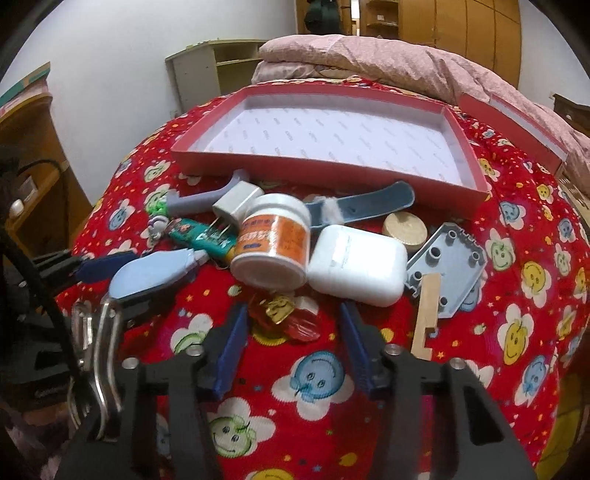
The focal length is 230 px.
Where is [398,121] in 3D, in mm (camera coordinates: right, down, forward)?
(130, -159, 231)

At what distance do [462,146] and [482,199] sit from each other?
0.275ft

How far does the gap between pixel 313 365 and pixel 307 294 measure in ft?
0.136

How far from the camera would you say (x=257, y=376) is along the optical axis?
104 millimetres

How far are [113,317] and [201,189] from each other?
14.2 cm

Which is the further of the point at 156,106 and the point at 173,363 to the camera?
the point at 156,106

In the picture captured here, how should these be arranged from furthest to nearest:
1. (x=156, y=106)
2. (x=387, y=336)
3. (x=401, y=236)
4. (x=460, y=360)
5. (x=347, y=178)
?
1. (x=156, y=106)
2. (x=347, y=178)
3. (x=401, y=236)
4. (x=387, y=336)
5. (x=460, y=360)

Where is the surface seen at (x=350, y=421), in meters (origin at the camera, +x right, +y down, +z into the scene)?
(0.028, 0.086, 0.087)

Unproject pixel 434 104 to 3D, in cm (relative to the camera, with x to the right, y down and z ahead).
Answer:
(17.5, -18.1, 20.3)

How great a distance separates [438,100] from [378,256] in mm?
793

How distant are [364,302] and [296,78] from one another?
869 millimetres

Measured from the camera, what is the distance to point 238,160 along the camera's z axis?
0.166m

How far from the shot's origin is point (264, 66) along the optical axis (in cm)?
71.2

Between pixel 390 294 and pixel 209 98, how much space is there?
154.6cm

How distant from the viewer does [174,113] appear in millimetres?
1208

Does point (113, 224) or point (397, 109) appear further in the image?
point (397, 109)

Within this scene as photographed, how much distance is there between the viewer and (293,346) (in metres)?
0.112

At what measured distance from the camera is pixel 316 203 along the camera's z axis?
0.142 m

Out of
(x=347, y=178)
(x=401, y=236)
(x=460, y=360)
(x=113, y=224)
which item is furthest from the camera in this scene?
(x=113, y=224)

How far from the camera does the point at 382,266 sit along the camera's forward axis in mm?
114

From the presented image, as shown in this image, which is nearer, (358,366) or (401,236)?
(358,366)

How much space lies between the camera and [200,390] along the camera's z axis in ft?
0.198

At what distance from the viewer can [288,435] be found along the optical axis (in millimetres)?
85
